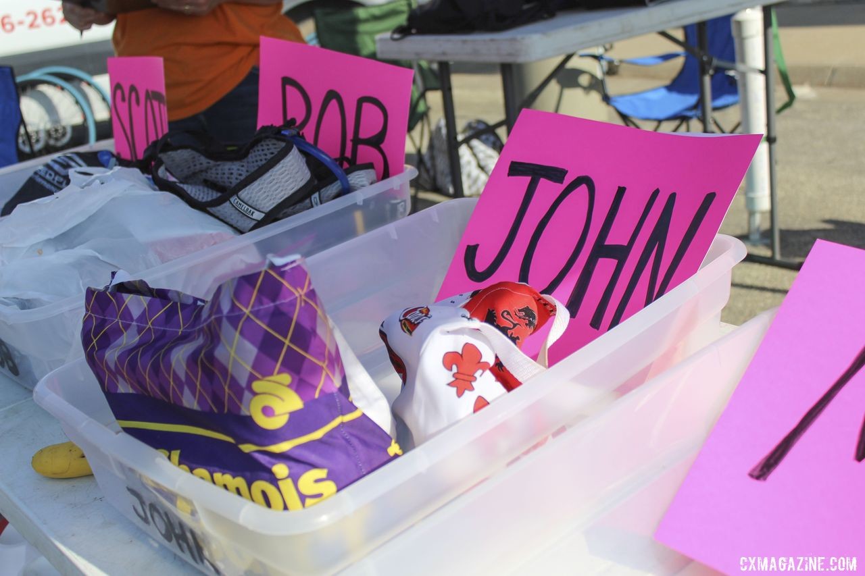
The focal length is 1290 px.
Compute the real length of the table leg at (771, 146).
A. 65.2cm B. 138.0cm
A.
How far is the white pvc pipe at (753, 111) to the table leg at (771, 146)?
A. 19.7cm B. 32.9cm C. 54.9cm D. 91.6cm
A.
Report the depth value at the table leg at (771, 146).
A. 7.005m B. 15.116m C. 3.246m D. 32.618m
C.
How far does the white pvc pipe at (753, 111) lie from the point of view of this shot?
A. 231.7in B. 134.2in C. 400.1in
B.
